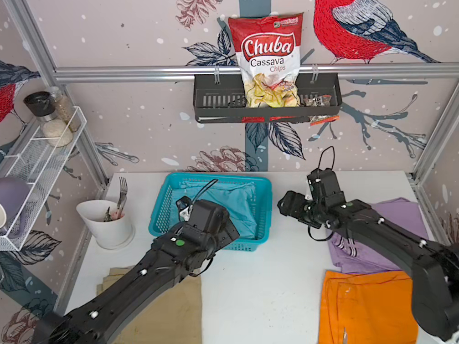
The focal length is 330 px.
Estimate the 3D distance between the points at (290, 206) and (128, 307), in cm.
46.5
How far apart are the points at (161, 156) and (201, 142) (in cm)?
16.3
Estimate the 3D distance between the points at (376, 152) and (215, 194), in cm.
62.2
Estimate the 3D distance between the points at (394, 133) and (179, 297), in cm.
91.5
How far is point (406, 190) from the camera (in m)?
1.214
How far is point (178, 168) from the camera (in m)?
1.259
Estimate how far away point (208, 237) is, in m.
0.653
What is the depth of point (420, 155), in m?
1.208
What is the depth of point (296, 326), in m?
0.880
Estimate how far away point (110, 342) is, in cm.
46.0
